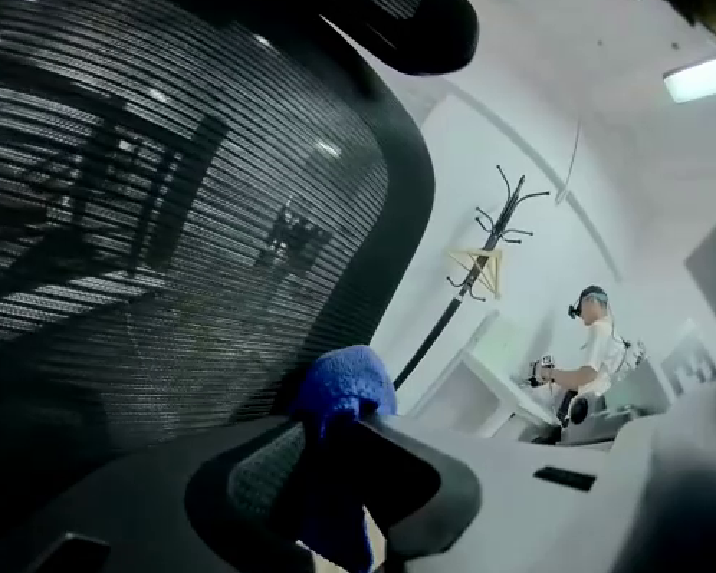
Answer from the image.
Say the depth of the spot at (429, 243). [m] Answer: 1.23
Say the depth of the spot at (427, 375). [m] Answer: 1.38
Say the depth of the spot at (429, 325). [m] Answer: 1.31
Say the depth of the spot at (411, 211). [m] Answer: 0.20
Say the depth of the spot at (452, 361). [m] Answer: 1.38
Say the depth of the spot at (391, 217). [m] Answer: 0.19
